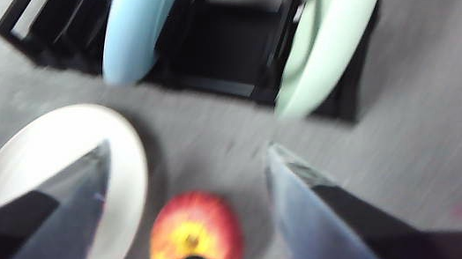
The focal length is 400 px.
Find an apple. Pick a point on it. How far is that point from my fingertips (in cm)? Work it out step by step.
Where the fingertips would meet: pixel (188, 153), depth ~ 13.4 cm
Apple: pixel (196, 224), depth ~ 29.1 cm
Ahead = object depth - fingertip depth = 29.1 - 13.4 = 15.7 cm
Right of the fingertips ~ 0.6 cm
Down from the fingertips ~ 8.2 cm
Total distance = sqrt(ahead**2 + right**2 + down**2) = sqrt(15.7**2 + 0.6**2 + 8.2**2) = 17.7 cm
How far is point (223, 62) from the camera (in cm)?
42.6
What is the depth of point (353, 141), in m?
0.34
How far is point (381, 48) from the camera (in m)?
0.38
